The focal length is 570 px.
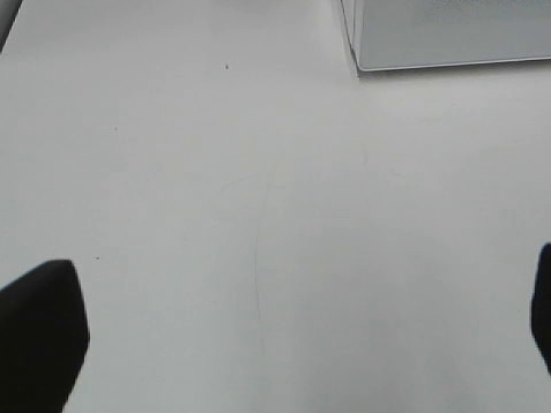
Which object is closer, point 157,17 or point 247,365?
point 247,365

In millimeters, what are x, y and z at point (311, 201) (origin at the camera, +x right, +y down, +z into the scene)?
(28, -4, 442)

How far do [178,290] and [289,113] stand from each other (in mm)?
194

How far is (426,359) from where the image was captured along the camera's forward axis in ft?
1.167

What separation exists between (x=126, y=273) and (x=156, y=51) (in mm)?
263

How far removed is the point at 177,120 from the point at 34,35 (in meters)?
0.215

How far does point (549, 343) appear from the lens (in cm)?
11.4

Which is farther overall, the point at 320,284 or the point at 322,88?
the point at 322,88

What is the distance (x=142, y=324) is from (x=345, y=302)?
13.4cm

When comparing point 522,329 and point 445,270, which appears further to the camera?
point 445,270

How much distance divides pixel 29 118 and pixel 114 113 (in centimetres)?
7.5

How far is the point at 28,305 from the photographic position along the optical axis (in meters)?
0.105

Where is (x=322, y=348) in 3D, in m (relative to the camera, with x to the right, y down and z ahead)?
(0.030, 0.090, 0.365)

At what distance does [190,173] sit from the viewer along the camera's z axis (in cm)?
46.8

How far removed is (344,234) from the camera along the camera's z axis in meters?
0.419

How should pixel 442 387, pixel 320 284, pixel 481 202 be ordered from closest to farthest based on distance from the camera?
1. pixel 442 387
2. pixel 320 284
3. pixel 481 202

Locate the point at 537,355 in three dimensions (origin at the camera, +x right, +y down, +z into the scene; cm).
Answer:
(16.4, 9.3, 35.3)

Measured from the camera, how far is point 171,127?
50.5 centimetres

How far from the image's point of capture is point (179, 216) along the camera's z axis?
1.446 ft

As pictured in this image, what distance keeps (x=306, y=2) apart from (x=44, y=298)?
0.566 meters

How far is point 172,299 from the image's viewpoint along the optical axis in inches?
15.53

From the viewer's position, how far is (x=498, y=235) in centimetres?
41.1

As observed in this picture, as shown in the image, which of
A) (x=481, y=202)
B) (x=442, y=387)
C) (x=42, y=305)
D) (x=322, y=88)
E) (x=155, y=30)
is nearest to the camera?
(x=42, y=305)
